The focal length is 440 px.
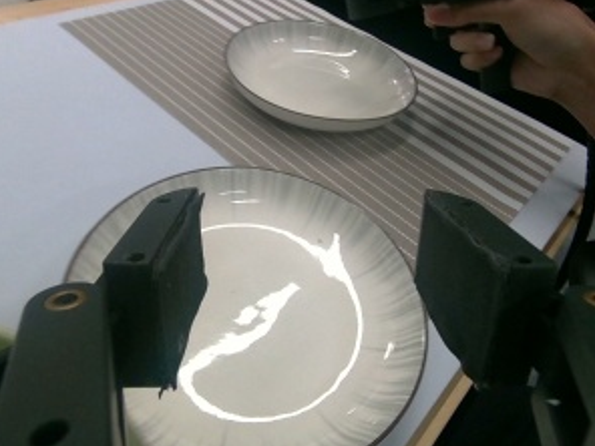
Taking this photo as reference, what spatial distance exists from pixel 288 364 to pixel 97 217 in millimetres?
158

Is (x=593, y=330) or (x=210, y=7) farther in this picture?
(x=210, y=7)

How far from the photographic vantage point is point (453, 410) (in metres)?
0.248

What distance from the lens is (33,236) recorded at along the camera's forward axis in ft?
0.858

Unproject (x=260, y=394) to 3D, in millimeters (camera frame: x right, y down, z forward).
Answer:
(-18, 85, 212)

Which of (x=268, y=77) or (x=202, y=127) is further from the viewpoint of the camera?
(x=268, y=77)

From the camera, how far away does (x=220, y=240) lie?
270mm

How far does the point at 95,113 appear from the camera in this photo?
0.350 metres

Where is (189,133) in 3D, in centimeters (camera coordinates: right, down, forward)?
(-8.8, -7.3, 35.5)

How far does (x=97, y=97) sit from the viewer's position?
1.200 ft

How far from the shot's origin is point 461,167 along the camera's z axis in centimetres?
38.8

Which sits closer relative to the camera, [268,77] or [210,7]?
[268,77]

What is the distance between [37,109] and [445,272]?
1.183 ft

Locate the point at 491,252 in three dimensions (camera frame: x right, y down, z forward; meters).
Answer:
(0.034, 0.005, 0.078)

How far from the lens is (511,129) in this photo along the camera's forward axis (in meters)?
0.447

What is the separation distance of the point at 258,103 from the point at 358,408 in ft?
0.822

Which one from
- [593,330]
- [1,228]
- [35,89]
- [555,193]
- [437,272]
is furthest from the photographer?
[555,193]

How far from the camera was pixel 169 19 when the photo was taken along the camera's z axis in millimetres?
482

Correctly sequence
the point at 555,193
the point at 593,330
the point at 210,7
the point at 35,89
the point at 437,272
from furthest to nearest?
the point at 210,7 > the point at 555,193 > the point at 35,89 > the point at 437,272 > the point at 593,330

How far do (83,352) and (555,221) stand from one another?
0.388 m

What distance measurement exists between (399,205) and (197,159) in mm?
160

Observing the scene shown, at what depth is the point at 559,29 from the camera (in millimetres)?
313

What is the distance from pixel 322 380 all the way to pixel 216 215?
0.119 meters
